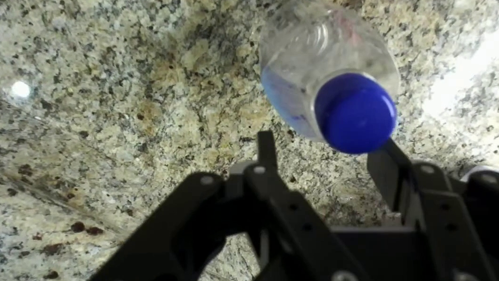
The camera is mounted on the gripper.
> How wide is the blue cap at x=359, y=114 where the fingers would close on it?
29 millimeters.
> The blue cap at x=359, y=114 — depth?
131 millimeters.
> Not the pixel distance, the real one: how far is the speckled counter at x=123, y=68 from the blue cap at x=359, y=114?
239 millimeters.
